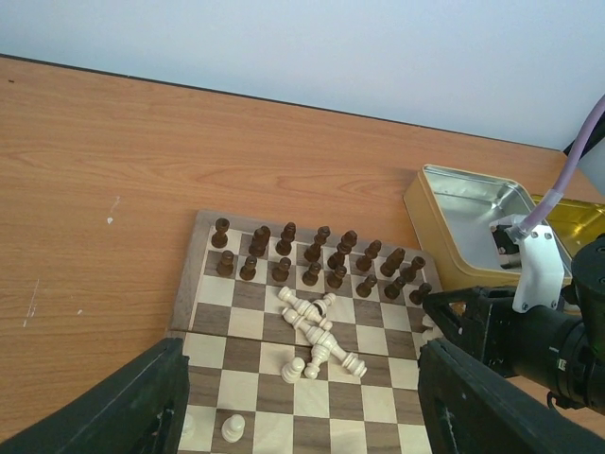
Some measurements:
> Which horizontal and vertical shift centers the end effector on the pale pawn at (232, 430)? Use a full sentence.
In the plane normal to the approach direction, the tool must move to align with the pale pawn at (232, 430) by 51 mm to the left and 172 mm down.
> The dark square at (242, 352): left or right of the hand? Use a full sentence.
The side of the gripper that the dark square at (242, 352) is on is the left.
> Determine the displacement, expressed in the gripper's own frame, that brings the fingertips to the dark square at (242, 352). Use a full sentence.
In the end effector's own frame, reaching the dark square at (242, 352) takes a move of 52 mm to the left, 157 mm down and 170 mm forward.
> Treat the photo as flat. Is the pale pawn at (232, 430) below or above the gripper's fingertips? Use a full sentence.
In the photo, the pale pawn at (232, 430) is below the gripper's fingertips.
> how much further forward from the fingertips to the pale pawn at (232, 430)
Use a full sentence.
The axial distance from the jaws to the pale pawn at (232, 430) is 107 mm.
